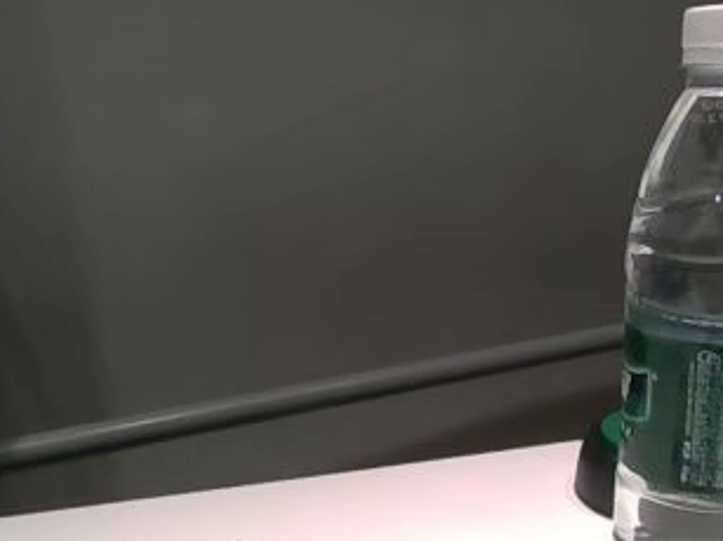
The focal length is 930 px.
- Tell me the distance from the viewpoint to the spot at 300,139.
- 938 mm
- I need to know which is nearer the camera, the spot at 648,191 or the spot at 118,314.
- the spot at 648,191
- Which has more distance from the camera: the spot at 413,198 or the spot at 276,488?
- the spot at 413,198
- From this vantage point, how far off is the spot at 255,137?
- 922 mm
